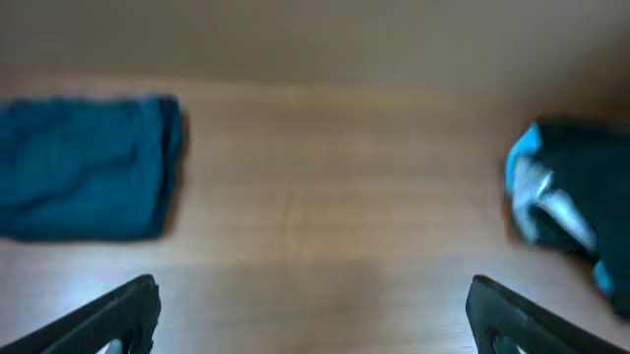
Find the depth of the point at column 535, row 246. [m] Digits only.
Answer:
0.563
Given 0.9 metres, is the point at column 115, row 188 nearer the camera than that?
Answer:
yes
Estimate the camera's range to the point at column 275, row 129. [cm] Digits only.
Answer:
61.2
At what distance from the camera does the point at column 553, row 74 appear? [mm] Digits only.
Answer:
730
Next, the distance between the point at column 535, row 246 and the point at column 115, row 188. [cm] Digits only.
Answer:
68.7
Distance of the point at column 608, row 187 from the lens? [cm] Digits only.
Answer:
54.8
